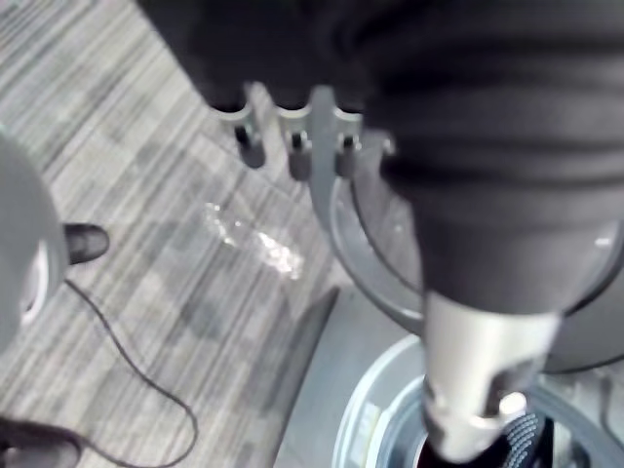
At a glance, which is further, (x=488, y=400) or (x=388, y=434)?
(x=388, y=434)

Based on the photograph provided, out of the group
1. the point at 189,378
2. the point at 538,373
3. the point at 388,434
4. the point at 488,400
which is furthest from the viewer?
the point at 189,378

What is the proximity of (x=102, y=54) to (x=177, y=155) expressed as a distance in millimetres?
204

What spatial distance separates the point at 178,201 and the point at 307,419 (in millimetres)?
513

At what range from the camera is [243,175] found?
2.143ft

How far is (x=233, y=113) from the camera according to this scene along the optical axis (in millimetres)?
126

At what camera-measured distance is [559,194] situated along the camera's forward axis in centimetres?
5.0

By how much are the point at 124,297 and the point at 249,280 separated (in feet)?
0.744

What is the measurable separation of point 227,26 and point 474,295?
8.6cm

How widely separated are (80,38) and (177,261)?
42.1 centimetres

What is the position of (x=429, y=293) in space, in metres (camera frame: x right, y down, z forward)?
(0.029, 0.014, 0.077)

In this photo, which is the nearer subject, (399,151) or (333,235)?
(399,151)

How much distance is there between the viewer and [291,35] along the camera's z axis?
0.220 feet

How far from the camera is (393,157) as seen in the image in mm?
68

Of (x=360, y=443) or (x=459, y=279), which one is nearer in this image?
(x=459, y=279)

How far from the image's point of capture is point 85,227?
0.483m

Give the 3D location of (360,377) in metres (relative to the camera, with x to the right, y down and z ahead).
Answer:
(0.077, 0.259, 0.552)

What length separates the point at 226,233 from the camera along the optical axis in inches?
24.53

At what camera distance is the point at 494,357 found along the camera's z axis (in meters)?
0.071

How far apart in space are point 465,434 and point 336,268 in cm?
68.5

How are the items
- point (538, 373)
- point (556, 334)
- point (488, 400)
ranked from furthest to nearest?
point (538, 373), point (556, 334), point (488, 400)

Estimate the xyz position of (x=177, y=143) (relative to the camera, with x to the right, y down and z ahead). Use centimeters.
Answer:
(-27.9, -19.1, 58.2)

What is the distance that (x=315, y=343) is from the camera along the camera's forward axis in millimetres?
722
